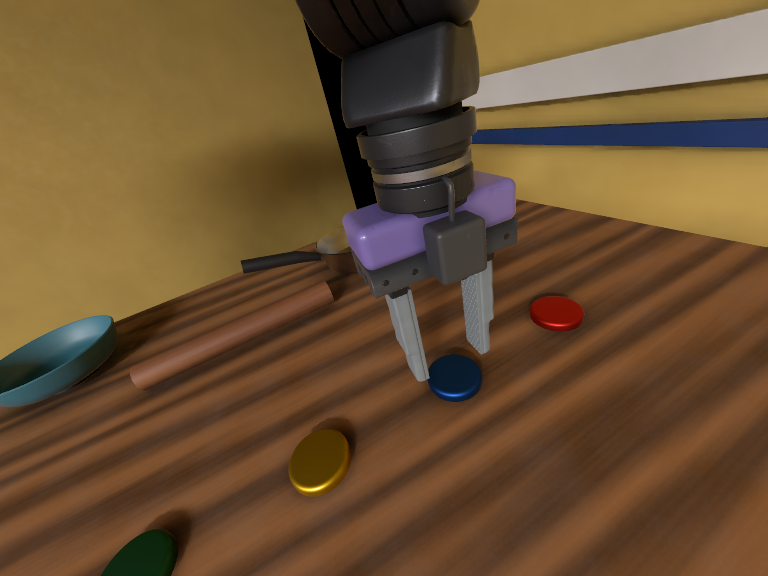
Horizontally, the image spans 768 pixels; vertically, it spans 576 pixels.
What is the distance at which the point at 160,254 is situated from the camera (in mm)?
2353

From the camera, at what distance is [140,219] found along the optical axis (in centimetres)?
221.3

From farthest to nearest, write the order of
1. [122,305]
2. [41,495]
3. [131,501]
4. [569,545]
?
1. [122,305]
2. [41,495]
3. [131,501]
4. [569,545]

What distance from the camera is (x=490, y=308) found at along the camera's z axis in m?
0.256

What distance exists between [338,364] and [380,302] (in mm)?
118

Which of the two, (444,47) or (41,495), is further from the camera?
(41,495)

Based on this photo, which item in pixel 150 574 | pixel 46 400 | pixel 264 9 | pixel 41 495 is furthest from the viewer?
pixel 264 9

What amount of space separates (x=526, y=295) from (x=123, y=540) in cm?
44.5

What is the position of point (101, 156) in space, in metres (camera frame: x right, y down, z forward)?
(-1.852, -0.862, 1.992)

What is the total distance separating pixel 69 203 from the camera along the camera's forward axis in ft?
6.596

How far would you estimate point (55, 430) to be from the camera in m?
0.362

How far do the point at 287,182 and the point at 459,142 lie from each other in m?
2.674

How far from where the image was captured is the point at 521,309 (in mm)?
355

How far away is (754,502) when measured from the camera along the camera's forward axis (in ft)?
0.579

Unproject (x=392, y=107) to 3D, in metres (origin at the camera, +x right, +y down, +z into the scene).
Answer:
(0.004, -0.090, 0.152)

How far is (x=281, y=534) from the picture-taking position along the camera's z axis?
0.713 ft

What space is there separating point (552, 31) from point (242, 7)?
233.5 cm

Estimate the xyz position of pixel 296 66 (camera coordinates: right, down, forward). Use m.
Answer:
(-0.656, -1.661, 2.279)

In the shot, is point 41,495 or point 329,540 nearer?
point 329,540

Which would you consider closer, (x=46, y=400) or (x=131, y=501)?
(x=131, y=501)

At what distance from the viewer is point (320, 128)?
8.258 feet

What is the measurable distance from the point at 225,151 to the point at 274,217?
592mm

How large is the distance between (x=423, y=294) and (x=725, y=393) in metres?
0.290
